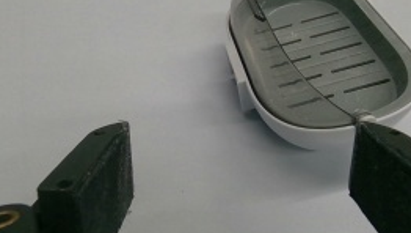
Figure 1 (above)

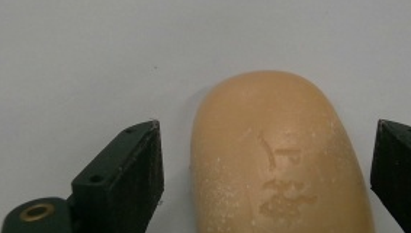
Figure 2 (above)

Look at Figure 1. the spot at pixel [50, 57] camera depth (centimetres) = 22.4
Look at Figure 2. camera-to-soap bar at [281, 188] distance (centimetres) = 9.5
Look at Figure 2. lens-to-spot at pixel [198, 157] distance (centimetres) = 11.0
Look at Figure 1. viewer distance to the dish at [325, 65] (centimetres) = 20.2
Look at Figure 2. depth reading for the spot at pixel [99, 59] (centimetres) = 15.6
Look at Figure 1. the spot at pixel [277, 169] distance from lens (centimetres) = 18.7
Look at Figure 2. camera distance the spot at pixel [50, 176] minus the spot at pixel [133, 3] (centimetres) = -4.0
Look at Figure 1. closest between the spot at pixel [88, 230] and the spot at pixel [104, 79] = spot at pixel [88, 230]
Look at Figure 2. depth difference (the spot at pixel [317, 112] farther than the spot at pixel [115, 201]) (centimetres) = 3.9
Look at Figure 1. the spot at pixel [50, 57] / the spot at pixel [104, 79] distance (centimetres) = 4.1
